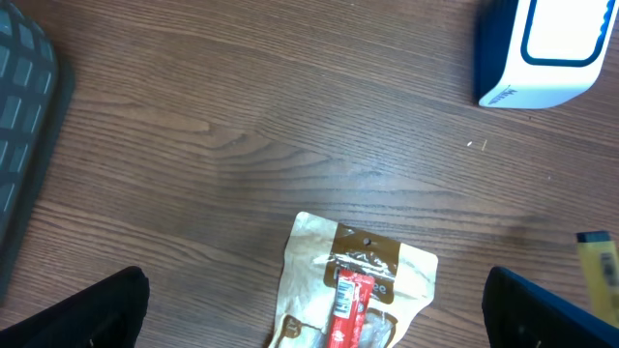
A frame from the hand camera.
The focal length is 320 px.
how much left or right till im lined up with the snack bag at (336, 254)
Answer in meters. Roughly 0.025m to the right for the snack bag at (336, 254).
How far must you still advance to be level with the snack bag at (336, 254) in meters? About 0.175m.
Fingertips to the yellow highlighter: how far in meters? 0.288m in a straight line.
